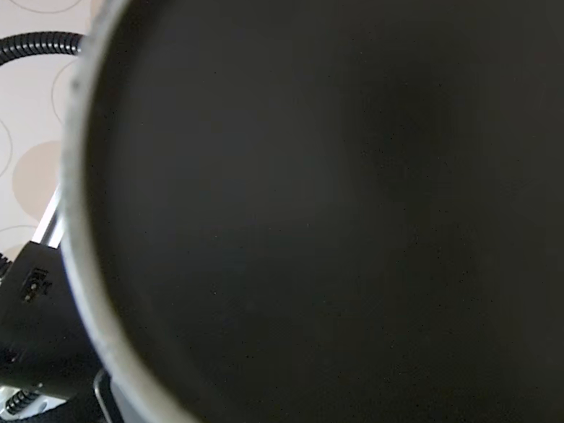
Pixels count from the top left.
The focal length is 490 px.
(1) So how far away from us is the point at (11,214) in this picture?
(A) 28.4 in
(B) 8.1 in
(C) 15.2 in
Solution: A
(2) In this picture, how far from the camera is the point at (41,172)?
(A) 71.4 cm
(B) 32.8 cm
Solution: A
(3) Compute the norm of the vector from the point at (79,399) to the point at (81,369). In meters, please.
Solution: 0.017 m.
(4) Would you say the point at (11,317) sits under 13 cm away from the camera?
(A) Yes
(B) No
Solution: B
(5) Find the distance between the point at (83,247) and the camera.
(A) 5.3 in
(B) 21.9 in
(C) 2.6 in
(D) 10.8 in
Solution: C
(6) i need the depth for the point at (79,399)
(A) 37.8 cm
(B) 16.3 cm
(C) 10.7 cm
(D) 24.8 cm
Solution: D
